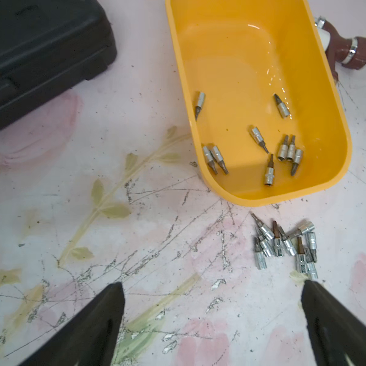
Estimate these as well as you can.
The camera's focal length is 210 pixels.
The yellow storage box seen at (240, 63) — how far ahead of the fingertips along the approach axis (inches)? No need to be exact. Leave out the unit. 10
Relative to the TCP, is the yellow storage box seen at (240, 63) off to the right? Yes
